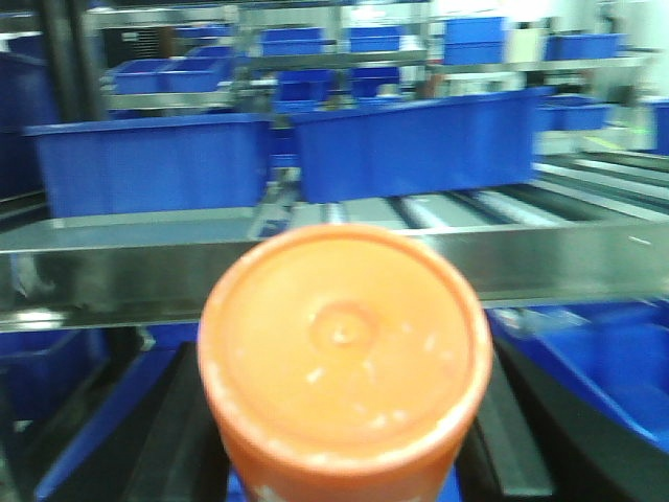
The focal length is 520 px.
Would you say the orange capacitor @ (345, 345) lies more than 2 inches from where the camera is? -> yep
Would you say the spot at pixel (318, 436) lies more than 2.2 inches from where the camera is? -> yep
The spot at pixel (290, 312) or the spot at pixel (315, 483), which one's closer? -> spot at pixel (315, 483)
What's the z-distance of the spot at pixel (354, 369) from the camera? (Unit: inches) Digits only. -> 3.3
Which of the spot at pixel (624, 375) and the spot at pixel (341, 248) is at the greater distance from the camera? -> spot at pixel (624, 375)
